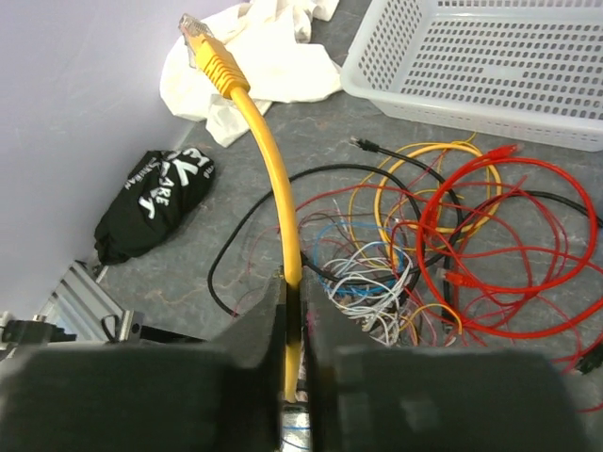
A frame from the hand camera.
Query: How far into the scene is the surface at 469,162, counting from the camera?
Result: Depth: 0.454 m.
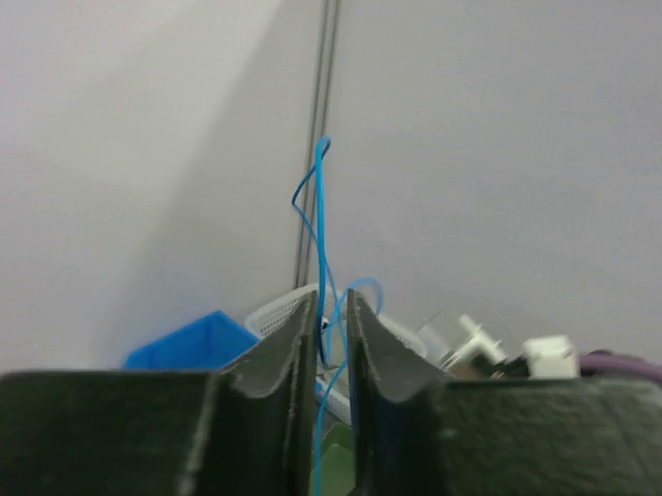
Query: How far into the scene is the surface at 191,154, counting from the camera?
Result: Depth: 0.705 m.
